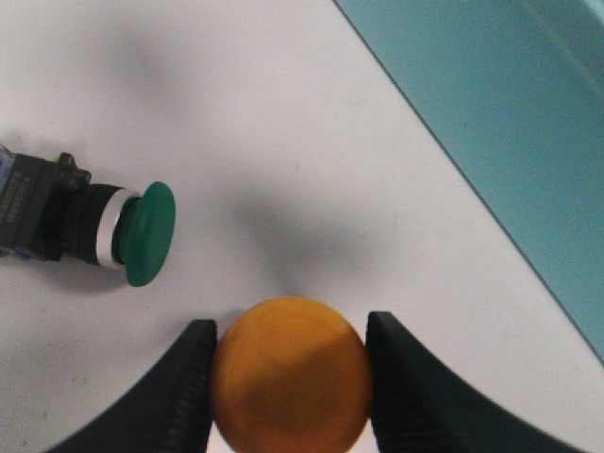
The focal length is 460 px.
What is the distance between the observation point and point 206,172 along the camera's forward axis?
0.203m

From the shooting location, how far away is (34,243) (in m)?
0.159

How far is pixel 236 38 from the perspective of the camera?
0.221 m

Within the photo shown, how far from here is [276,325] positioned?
95 mm

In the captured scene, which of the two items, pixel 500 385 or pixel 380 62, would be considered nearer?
pixel 500 385

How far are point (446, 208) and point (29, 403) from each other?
0.615 ft

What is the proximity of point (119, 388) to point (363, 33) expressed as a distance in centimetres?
18.8

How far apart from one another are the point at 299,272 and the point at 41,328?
10.2 centimetres

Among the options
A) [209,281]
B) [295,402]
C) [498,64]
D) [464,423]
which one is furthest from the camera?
[209,281]

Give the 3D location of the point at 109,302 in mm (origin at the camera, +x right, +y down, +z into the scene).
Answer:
(-77, 38, 185)

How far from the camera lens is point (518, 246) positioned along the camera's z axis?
21.0cm

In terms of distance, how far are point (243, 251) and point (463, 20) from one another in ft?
0.397

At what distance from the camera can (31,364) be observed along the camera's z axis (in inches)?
6.93

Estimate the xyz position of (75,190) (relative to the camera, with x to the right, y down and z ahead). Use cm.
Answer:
(-8.0, -0.5, 16.5)

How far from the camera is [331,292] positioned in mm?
198

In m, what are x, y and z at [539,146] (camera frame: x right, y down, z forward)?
(0.082, -0.020, 0.161)

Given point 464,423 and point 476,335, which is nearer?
point 464,423

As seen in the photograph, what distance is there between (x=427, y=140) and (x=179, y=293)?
0.132 m

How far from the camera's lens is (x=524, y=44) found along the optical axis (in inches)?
5.58

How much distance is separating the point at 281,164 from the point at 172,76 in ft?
0.210

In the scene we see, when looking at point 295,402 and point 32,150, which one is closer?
point 295,402

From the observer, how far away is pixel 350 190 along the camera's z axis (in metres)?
0.210

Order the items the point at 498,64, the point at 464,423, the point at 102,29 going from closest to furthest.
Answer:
the point at 464,423, the point at 498,64, the point at 102,29
